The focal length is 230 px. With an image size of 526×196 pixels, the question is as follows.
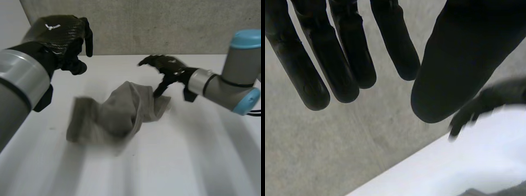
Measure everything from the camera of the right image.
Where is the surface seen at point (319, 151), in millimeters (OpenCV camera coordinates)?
(-241, 170, 705)

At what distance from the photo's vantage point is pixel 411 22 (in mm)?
823

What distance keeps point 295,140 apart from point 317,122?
0.086m

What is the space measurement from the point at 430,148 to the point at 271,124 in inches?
20.80

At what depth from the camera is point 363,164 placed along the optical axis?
0.762 metres

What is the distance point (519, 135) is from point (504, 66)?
0.371 meters

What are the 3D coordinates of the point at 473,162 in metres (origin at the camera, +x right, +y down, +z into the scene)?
(0.226, 0.188, 0.678)

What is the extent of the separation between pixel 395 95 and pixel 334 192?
380mm

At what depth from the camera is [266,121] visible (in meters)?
0.646

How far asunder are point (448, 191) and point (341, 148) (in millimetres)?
352

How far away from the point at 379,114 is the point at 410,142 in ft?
0.523

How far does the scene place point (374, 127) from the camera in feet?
2.543

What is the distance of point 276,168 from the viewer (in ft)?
2.158

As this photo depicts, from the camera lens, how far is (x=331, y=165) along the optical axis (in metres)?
0.721

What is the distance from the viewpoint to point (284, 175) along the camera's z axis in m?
0.667

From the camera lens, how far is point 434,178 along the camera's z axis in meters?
0.654

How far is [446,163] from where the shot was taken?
0.707 m

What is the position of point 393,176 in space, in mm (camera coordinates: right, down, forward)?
(-6, 252, 727)
